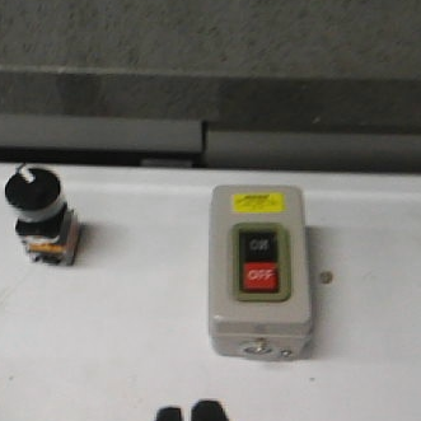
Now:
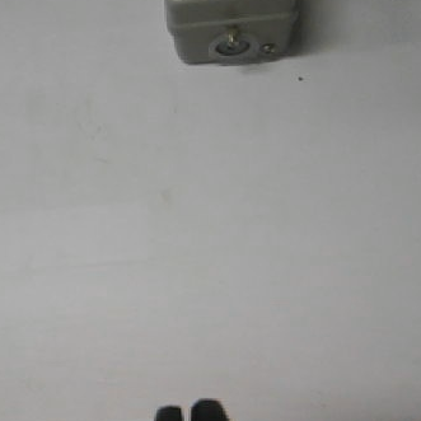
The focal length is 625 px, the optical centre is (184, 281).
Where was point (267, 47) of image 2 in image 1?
[286, 353]
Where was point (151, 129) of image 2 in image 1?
[185, 405]
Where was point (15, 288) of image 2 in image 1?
out of view
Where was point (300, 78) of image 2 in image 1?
[312, 378]
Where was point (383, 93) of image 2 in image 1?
[378, 401]
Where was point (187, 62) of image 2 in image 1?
[219, 354]
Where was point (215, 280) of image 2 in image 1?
out of view
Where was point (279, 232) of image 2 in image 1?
out of view
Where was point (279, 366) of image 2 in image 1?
out of view
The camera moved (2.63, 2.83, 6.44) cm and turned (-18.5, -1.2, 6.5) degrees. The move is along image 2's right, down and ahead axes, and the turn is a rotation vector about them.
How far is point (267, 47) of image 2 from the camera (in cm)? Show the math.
Same point in image 1: (286, 353)
Lens distortion: small
Without the rotation = (286, 353) rotated by (18.5, 1.2, -6.5) degrees = (298, 136)
Shift in y = 136 − 47 = 89 px
Pixels from centre = 136 − 281 = -145 px
Depth = (focal length × move down − pixels from centre × move ahead) ÷ shift = (625 × 2.83 − (-145) × 6.44) ÷ 89 = (1768.75 − (-933.8)) ÷ 89 = 2702.55 ÷ 89 = 30.4 cm
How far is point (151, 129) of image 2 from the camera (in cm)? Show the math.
Same point in image 1: (185, 405)
Lens distortion: small
Without the rotation = (185, 405) rotated by (18.5, 1.2, -6.5) degrees = (201, 200)
Shift in y = 200 − 129 = 71 px
Pixels from centre = 200 − 281 = -81 px
Depth = (focal length × move down − pixels from centre × move ahead) ÷ shift = (625 × 2.83 − (-81) × 6.44) ÷ 71 = (1768.75 − (-521.64)) ÷ 71 = 2290.39 ÷ 71 = 32.3 cm
